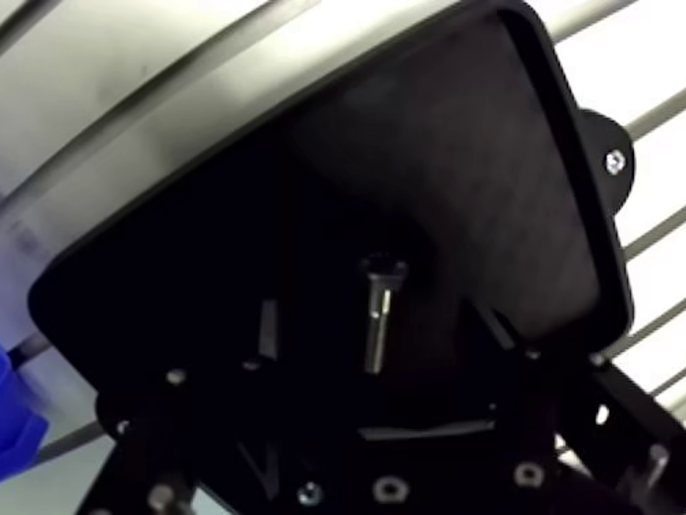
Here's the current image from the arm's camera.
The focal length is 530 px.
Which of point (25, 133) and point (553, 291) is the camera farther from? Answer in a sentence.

Of the pair point (25, 133) and point (553, 291), the one farther out is point (553, 291).

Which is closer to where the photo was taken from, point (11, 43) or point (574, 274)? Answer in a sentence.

Comparing point (11, 43) and point (574, 274), the smaller distance from the camera belongs to point (11, 43).

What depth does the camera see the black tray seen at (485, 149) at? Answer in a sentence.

From the lens, the black tray seen at (485, 149) is about 172 millimeters away.

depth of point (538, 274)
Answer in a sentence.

From where the picture was taken, point (538, 274) is about 195 millimeters away.

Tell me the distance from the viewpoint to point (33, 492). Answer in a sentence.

Judging by eye, point (33, 492) is 230 millimeters from the camera.

